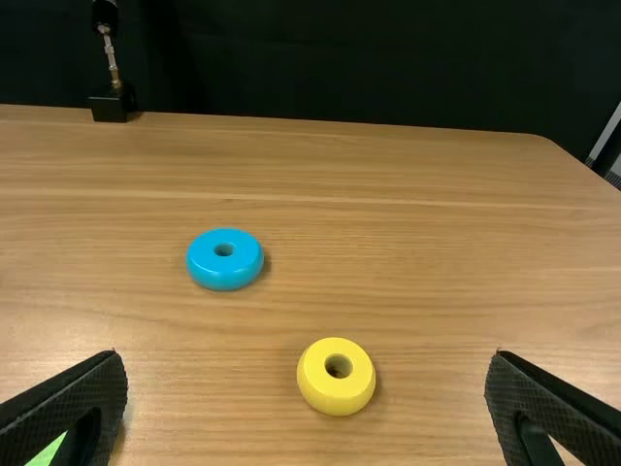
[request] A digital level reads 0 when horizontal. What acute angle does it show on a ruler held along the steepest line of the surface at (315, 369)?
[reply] 1°
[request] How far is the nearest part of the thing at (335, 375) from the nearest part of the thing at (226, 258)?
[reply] 0.08 metres
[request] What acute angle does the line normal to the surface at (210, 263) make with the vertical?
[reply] 4°
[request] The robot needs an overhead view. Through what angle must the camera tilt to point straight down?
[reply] 52°
